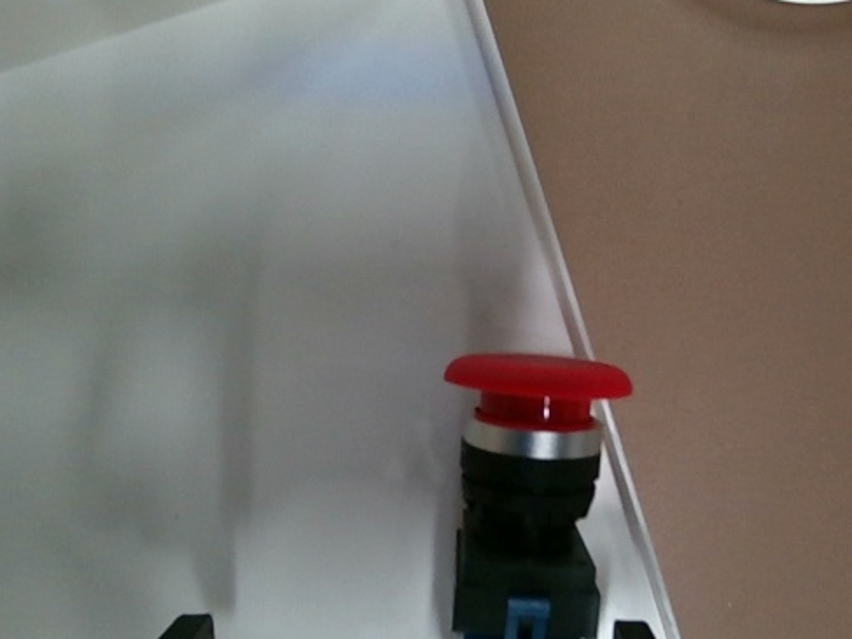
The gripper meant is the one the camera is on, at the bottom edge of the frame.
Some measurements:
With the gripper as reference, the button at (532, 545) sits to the right.
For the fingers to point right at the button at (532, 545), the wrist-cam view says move up.
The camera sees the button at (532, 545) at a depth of 138mm.
